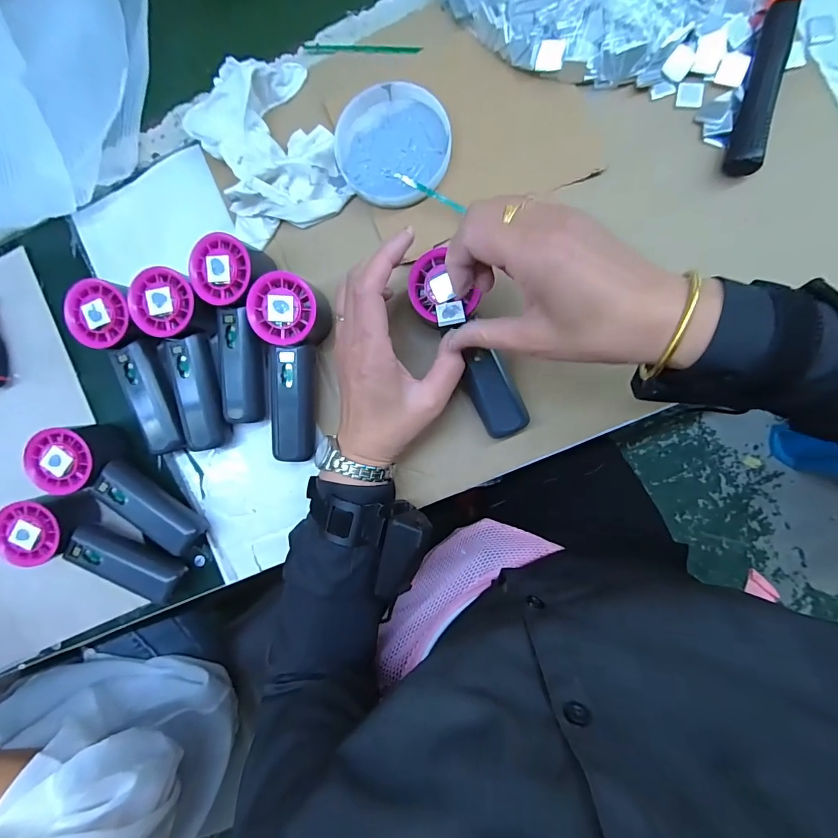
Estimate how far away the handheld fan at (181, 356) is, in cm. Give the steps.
Edge pixels: (150, 267), (225, 444)
True size ≈ 17.0 cm
Apparent size = √((225 - 150)² + (444 - 267)²) = 192 px
Focal length ≈ 410 px
Depth = focal length × true size / apparent size = 410 × 17.0 / 192 = 36.3 cm
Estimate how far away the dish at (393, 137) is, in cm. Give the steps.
Edge pixels: (393, 81), (392, 208)
True size ≈ 11.3 cm
Apparent size = √((393 - 392)² + (208 - 81)²) = 127 px
Depth = focal length × true size / apparent size = 410 × 11.3 / 127 = 36.5 cm
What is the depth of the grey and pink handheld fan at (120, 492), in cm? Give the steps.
Edge pixels: (27, 441), (207, 529)
True size ≈ 18.1 cm
Apparent size = √((207 - 27)² + (529 - 441)²) = 200 px
Depth = focal length × true size / apparent size = 410 × 18.1 / 200 = 37.1 cm
